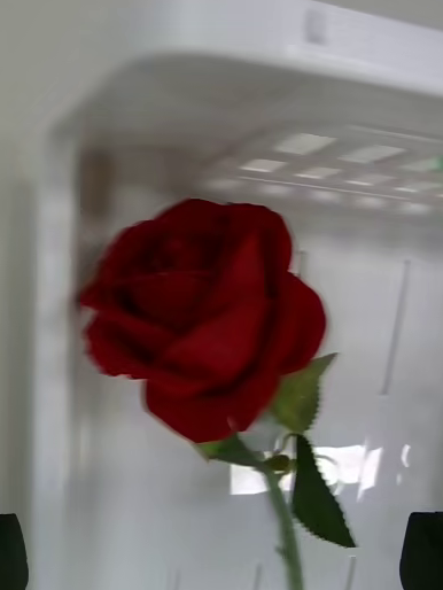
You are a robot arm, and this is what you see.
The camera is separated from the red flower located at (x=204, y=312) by 14.8 centimetres.
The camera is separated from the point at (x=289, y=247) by 16.3 centimetres.
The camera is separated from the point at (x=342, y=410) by 24.7 centimetres.
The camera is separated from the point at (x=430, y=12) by 22.7 centimetres.
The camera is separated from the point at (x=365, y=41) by 10.0 centimetres.
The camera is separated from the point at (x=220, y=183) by 20.7 centimetres.
